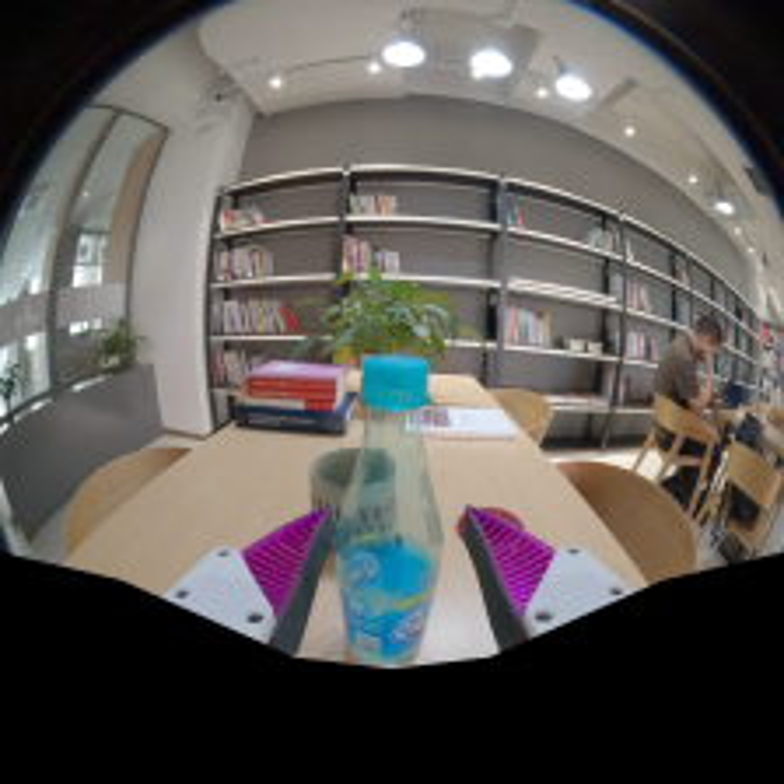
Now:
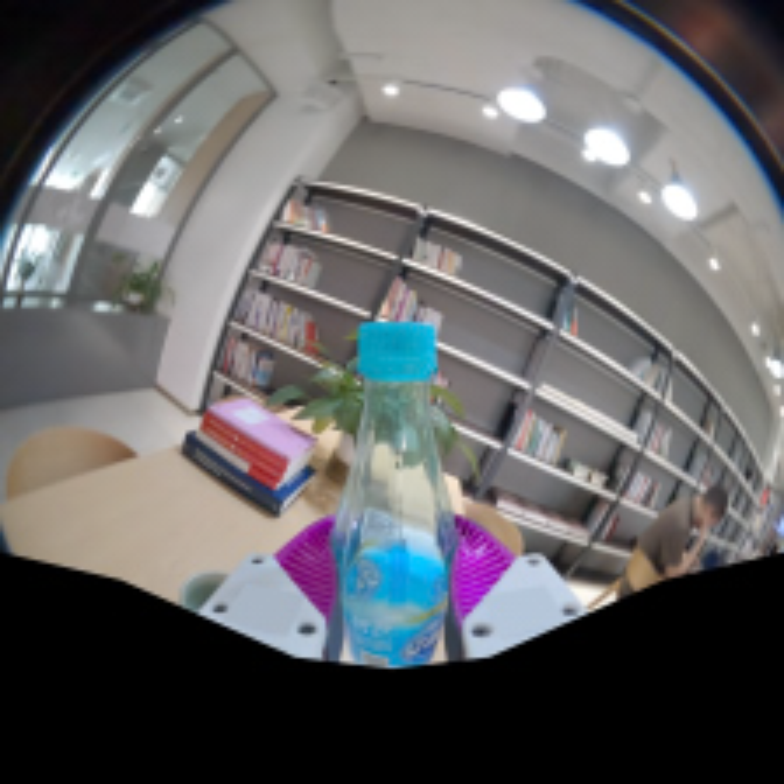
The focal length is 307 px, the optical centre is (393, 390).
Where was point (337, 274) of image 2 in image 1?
[290, 255]
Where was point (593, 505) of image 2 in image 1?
[600, 373]
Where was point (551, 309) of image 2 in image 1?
[493, 213]
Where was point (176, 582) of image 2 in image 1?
[289, 505]
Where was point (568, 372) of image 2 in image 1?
[530, 262]
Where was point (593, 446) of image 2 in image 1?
[578, 319]
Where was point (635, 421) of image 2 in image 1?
[608, 286]
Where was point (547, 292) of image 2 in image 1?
[484, 199]
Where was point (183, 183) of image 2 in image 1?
[114, 244]
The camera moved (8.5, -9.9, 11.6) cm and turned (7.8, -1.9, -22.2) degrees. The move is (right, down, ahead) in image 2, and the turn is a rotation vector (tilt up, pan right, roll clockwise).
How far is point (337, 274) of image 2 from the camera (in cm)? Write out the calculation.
In image 1: (290, 255)
Lens distortion: too large to triangulate
Estimated depth ≈ 218.2 cm
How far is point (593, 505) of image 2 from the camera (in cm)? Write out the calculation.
In image 1: (600, 373)
Lens distortion: too large to triangulate
Estimated depth ≈ 198.8 cm
